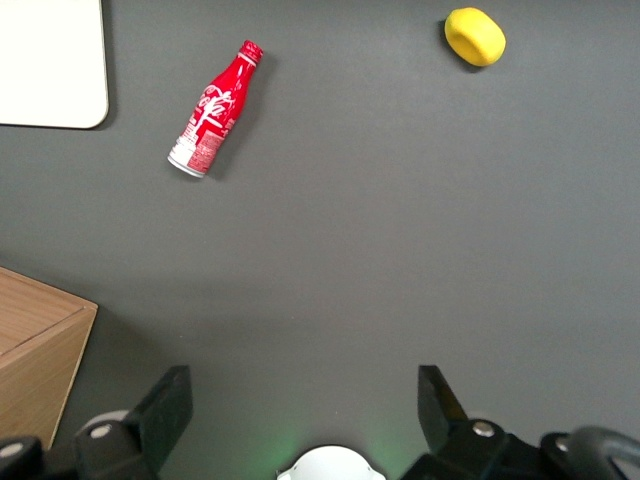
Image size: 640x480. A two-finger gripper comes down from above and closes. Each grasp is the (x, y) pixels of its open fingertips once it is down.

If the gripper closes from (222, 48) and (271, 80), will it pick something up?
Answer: No

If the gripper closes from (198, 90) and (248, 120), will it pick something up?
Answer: Yes

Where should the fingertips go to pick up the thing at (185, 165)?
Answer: [[198, 94], [244, 124]]

